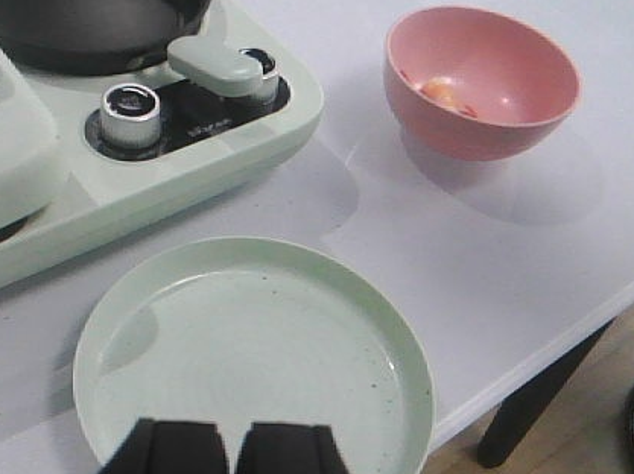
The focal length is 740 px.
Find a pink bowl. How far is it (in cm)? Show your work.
Location: (499, 82)
Edge pixels: (385, 83), (578, 83)
Apparent size = 578 - 385 = 193 px
Real size ~ 13.5 cm
Distance from the camera = focal length * real size / apparent size = 740 * 13.5 / 193 = 51.8 cm
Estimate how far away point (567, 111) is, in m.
0.487
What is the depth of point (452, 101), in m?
0.554
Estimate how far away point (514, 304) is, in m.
0.464
